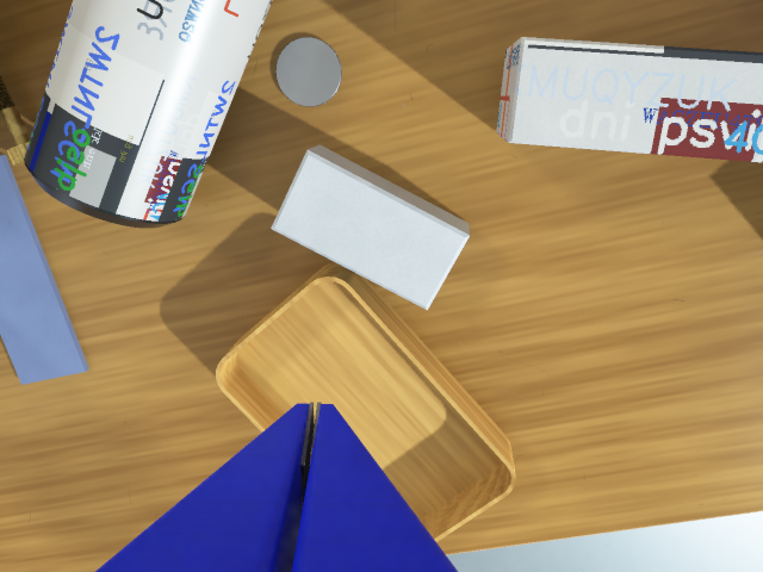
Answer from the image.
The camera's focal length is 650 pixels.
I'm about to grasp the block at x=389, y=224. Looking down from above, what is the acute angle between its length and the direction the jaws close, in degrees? 25 deg
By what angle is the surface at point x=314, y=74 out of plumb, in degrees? 90 deg
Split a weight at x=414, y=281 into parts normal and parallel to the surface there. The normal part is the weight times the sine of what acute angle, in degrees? 90 deg
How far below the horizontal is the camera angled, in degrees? 72 deg
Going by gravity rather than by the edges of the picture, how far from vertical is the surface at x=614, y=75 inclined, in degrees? 90 deg
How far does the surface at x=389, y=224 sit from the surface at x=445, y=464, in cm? 11 centimeters
